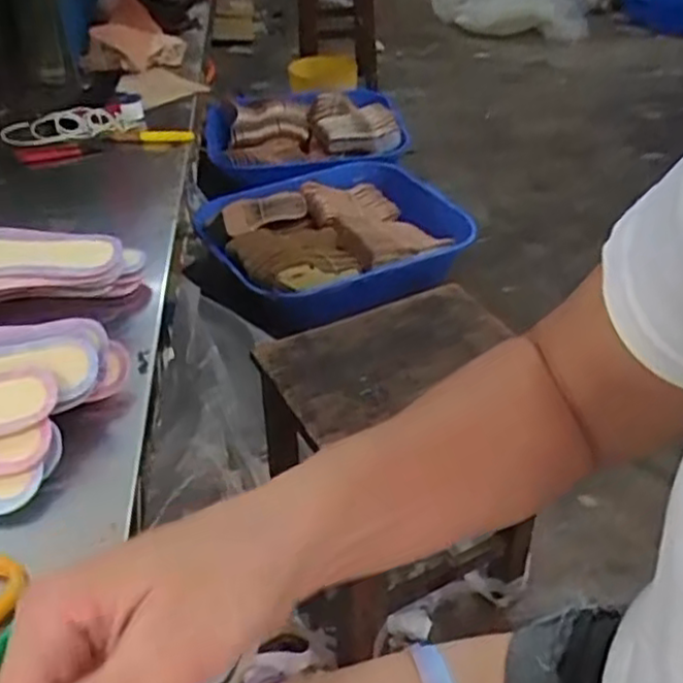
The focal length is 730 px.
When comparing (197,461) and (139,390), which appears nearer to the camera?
(139,390)

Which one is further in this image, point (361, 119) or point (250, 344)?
point (361, 119)

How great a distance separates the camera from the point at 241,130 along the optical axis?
2036mm

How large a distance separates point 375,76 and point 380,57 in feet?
0.385

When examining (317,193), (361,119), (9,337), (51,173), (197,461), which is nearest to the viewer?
(9,337)

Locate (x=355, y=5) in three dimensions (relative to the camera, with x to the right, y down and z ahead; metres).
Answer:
(0.051, -1.237, 2.692)

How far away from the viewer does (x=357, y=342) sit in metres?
0.945

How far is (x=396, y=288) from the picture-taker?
65.05 inches

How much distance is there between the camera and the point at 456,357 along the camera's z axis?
3.019 feet

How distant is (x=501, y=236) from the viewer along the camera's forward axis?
6.155 ft

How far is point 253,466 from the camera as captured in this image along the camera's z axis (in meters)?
1.224

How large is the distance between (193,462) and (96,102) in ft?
1.849

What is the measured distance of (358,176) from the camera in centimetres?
190.0

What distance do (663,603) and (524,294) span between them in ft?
5.225

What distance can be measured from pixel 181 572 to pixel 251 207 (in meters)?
1.565

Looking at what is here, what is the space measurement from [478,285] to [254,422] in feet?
2.295

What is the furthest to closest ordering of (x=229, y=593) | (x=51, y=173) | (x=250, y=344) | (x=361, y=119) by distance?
(x=361, y=119) → (x=250, y=344) → (x=51, y=173) → (x=229, y=593)

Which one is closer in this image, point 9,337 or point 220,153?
point 9,337

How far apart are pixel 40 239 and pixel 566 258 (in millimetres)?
1503

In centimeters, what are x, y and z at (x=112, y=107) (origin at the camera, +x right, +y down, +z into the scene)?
(-26.0, -26.6, 83.2)

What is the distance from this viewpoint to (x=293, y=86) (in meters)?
2.262

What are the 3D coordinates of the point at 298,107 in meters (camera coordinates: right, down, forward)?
(-0.130, -0.708, 2.215)

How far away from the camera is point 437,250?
169.6 cm
